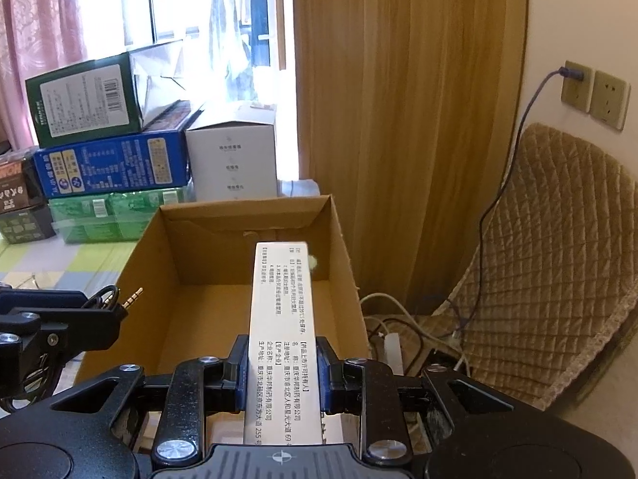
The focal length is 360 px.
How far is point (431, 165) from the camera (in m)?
0.730
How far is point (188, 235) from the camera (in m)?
0.444
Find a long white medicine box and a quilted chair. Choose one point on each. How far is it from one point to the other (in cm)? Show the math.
Long white medicine box: at (282, 310), depth: about 13.3 cm
Quilted chair: at (548, 262), depth: about 51.8 cm
Difference across the image: about 47.7 cm
Depth difference = 51.8 - 13.3 = 38.5 cm
Straight-line distance = sqrt(difference across the image^2 + depth difference^2) = sqrt(47.7^2 + 38.5^2) = 61.3 cm
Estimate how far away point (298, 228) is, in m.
0.438
